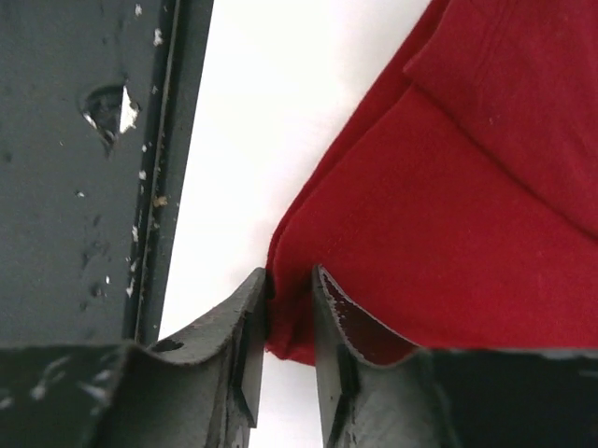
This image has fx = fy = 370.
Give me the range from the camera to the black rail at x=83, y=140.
12.9 centimetres
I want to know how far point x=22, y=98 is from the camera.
12.3 centimetres
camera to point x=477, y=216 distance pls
14.9 centimetres
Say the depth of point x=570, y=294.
16.1 centimetres
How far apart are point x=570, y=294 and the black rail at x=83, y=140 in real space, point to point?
20.9 centimetres
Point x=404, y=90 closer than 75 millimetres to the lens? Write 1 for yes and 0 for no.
0
